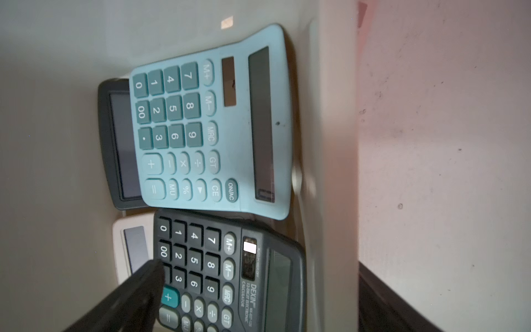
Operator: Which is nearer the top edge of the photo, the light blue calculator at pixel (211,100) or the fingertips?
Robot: The light blue calculator at pixel (211,100)
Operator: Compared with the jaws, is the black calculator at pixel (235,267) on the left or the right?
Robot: Left
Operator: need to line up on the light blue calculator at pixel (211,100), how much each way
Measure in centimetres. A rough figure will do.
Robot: Left: 4 centimetres, then up: 7 centimetres
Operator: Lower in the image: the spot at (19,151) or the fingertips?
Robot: The fingertips
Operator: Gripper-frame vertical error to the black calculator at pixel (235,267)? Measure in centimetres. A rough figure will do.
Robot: Down: 5 centimetres
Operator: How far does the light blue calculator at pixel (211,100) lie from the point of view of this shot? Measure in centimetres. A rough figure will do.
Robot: Approx. 14 centimetres
